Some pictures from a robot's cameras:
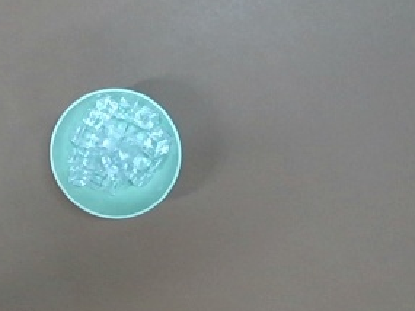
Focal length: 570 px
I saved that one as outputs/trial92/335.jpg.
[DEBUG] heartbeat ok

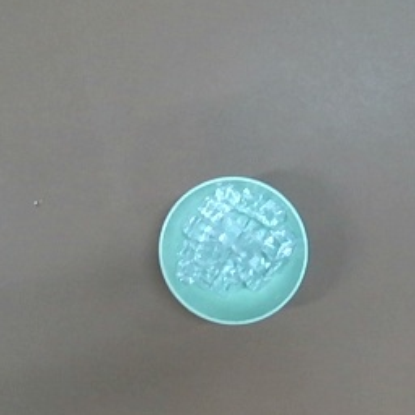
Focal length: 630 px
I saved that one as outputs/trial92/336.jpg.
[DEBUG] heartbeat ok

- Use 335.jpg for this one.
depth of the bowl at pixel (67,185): 23.1 inches
